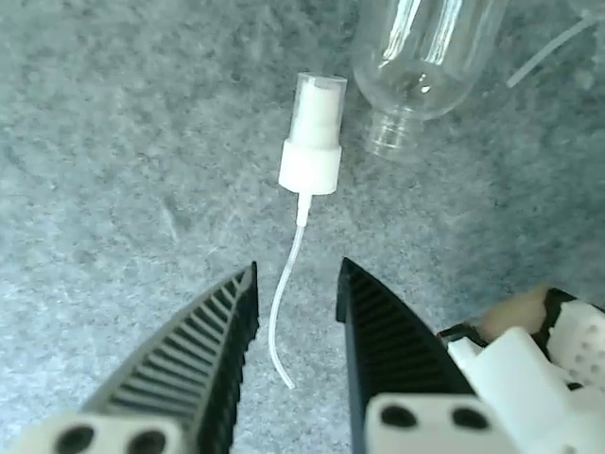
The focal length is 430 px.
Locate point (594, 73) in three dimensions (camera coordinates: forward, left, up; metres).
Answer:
(0.163, -0.112, 0.060)

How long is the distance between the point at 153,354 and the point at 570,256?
184 millimetres

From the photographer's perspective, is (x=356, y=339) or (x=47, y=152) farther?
(x=47, y=152)

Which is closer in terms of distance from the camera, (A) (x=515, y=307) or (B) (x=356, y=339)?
(B) (x=356, y=339)

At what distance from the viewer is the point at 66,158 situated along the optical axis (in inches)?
7.23

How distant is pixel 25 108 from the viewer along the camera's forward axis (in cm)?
17.6

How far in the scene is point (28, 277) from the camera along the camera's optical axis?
0.675 feet

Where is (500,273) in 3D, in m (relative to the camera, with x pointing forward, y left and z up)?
(0.198, -0.092, -0.021)

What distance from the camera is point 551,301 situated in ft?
0.666

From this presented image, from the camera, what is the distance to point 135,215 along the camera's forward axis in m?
0.192

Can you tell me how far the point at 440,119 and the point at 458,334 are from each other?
0.349ft

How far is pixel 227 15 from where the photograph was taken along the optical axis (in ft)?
0.529

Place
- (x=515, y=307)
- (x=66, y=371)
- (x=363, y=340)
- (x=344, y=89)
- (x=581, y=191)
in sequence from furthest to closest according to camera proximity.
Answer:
(x=66, y=371)
(x=515, y=307)
(x=581, y=191)
(x=344, y=89)
(x=363, y=340)

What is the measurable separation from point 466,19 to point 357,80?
0.146 feet

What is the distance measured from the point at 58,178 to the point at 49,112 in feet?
0.093

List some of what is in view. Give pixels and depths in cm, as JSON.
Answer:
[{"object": "bench", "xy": [113, 143], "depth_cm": 18.0}]

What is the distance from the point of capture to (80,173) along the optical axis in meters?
0.186

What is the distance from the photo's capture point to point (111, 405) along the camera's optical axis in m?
0.081
